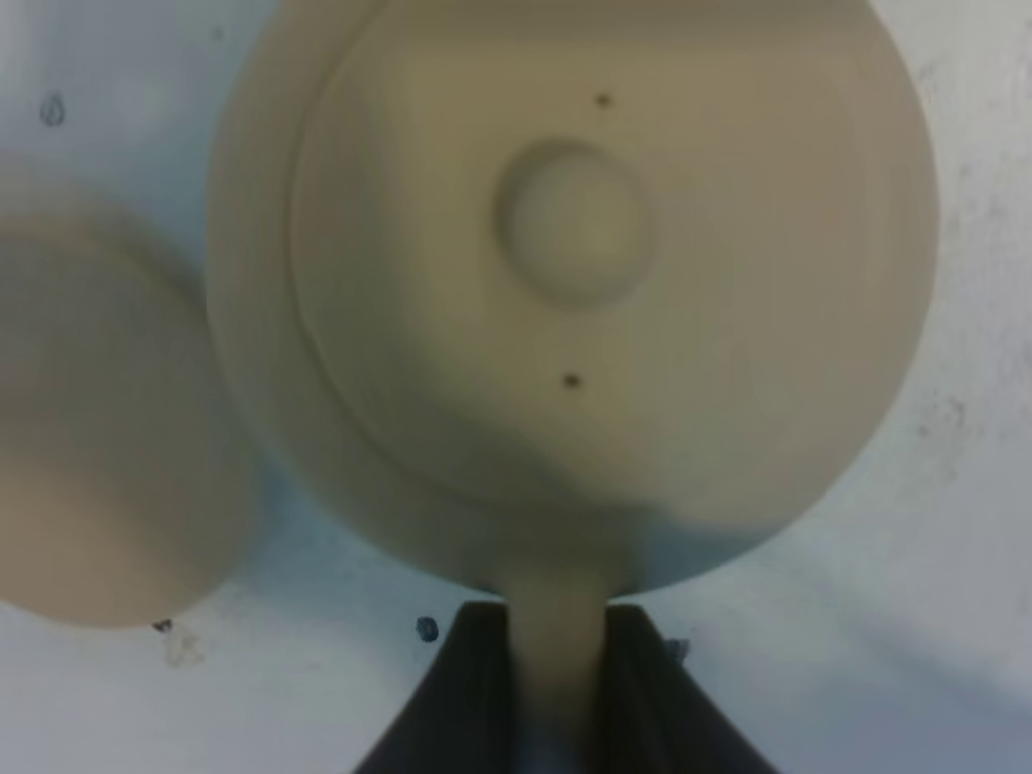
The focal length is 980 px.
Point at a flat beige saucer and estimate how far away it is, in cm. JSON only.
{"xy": [97, 453], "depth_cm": 24.0}
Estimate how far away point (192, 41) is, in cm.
21.2
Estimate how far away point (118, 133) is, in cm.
22.2
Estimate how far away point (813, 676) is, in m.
0.249
